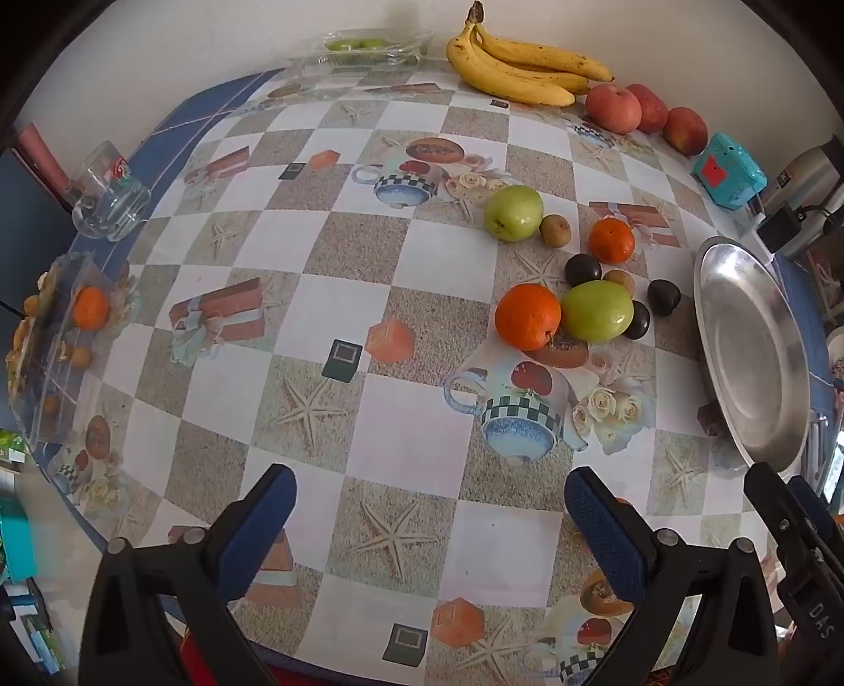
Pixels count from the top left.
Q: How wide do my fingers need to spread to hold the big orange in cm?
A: It's about 3.6 cm across.
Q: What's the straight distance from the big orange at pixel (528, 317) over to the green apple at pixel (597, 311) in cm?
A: It comes to 4.8 cm.
